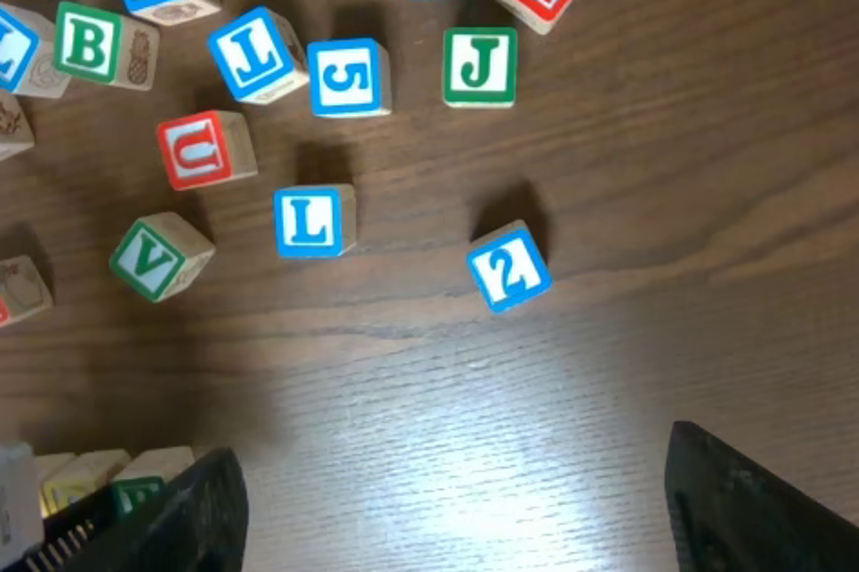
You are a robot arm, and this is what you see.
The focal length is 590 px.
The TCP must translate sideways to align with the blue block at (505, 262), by 29 mm right.
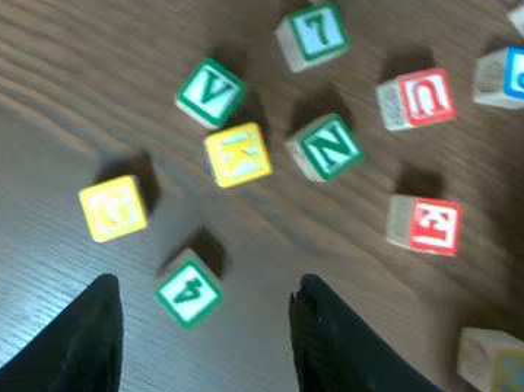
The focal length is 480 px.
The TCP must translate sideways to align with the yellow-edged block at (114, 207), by 48 mm left.
